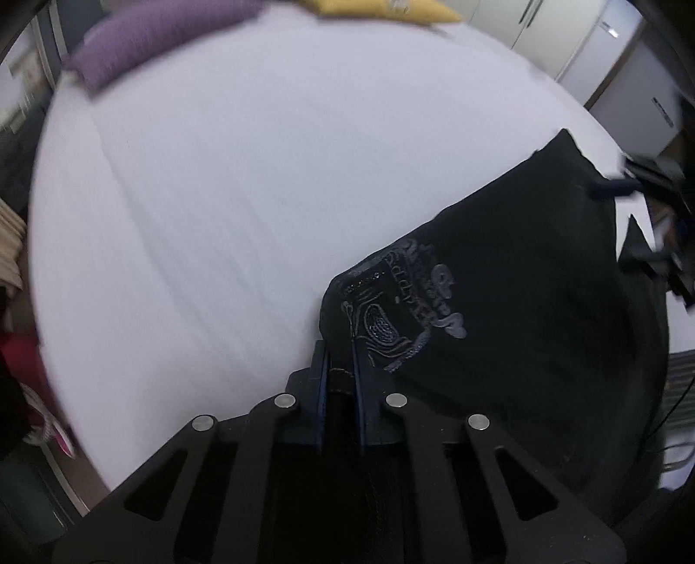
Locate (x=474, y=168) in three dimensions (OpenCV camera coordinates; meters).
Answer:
(0.163, -0.141, 0.284)

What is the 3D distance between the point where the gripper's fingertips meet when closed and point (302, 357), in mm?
60

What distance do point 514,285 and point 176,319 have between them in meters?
0.289

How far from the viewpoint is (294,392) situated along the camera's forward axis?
0.086m

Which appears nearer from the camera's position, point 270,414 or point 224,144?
point 270,414

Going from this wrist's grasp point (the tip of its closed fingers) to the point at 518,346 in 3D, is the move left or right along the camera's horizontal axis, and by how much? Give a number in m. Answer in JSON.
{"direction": "right", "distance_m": 0.155}

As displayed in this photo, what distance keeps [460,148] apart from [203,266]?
1.067 ft

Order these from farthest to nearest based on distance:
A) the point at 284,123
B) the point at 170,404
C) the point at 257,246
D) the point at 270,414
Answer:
the point at 284,123, the point at 257,246, the point at 170,404, the point at 270,414

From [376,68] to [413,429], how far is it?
0.497m

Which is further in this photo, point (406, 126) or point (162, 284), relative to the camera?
point (406, 126)

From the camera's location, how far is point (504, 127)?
35.6 cm

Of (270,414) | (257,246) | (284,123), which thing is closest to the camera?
(270,414)

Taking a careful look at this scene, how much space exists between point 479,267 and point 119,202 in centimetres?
35.9

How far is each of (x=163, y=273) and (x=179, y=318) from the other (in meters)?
0.042

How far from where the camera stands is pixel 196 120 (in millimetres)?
246

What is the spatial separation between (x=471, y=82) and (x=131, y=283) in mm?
677

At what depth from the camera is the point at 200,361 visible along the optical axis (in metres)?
0.166

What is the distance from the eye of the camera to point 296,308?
0.629 feet

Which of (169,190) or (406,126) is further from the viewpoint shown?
(406,126)

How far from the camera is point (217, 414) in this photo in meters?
0.156

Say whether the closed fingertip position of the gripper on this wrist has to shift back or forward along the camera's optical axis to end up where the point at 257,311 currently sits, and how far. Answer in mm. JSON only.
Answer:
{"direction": "forward", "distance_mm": 56}

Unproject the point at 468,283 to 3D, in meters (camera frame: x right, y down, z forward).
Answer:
(0.105, 0.001, 0.209)

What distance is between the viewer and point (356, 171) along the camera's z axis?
0.811 feet

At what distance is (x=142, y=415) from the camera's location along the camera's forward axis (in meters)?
0.141

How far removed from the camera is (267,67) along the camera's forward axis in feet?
1.011

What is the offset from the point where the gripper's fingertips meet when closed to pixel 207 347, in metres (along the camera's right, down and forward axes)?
(-0.097, 0.013, 0.040)

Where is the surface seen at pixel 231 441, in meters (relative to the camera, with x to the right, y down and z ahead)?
(-0.032, 0.046, 0.062)
